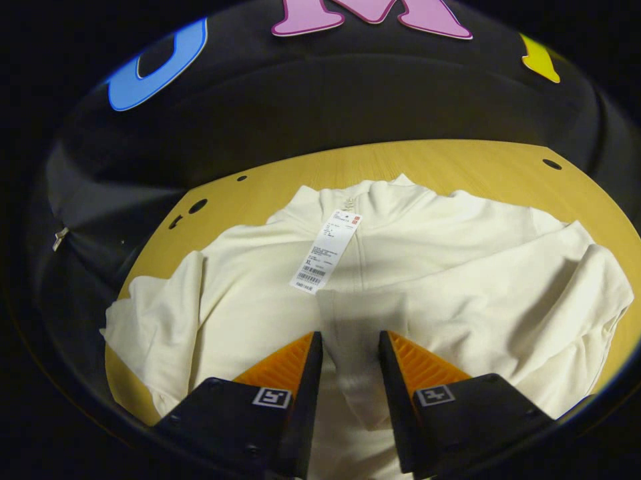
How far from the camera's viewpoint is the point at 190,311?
0.188m

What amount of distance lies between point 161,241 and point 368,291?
0.467m

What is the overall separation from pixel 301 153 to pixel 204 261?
1.112 ft

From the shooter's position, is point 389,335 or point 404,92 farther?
point 404,92

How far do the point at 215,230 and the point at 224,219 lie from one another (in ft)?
0.095

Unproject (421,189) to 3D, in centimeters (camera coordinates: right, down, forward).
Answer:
(13.0, -7.6, 25.0)

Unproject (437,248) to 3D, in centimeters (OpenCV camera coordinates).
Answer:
(11.5, 0.9, 18.8)

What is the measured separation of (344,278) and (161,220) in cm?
56.4

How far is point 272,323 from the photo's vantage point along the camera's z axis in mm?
180

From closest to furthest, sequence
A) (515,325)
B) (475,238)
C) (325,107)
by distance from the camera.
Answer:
(515,325), (475,238), (325,107)

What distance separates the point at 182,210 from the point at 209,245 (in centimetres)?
26.8

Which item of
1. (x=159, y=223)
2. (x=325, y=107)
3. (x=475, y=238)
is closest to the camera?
(x=475, y=238)

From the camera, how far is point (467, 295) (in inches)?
5.57

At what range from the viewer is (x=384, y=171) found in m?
0.334

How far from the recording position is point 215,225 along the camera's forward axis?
0.352 metres

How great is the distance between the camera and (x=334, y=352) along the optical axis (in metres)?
0.142

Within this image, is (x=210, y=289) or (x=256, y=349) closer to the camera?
(x=256, y=349)

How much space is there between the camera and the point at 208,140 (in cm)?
39.1

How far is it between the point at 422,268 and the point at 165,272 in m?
0.395

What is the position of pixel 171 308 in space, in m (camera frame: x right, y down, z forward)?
(-0.181, 0.089, 0.197)

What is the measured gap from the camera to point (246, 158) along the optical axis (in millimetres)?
457

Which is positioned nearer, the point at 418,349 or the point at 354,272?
the point at 418,349

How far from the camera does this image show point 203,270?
0.840 feet
